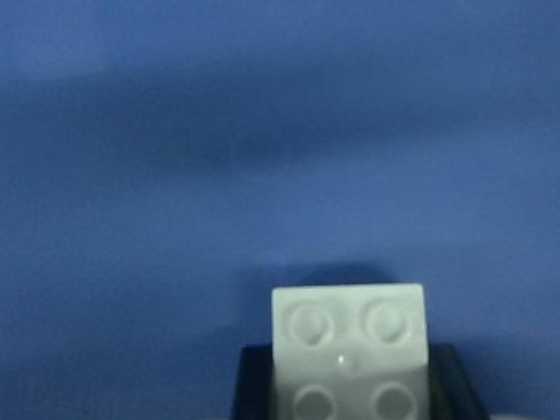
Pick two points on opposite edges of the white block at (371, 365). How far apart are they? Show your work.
Physical size ~ 3.1 cm
Edge pixels: (275, 369), (427, 364)
Size in the image = sqrt((427 - 275)**2 + (369 - 364)**2) = 152 px
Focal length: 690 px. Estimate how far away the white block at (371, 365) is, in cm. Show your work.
Distance = focal length * physical size / size in the image = 690 * 3.1 / 152 = 14.1 cm
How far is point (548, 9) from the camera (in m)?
0.194
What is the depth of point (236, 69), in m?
0.190
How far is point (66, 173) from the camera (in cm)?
18.1
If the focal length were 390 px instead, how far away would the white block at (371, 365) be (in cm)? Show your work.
Distance = focal length * physical size / size in the image = 390 * 3.1 / 152 = 8.0 cm
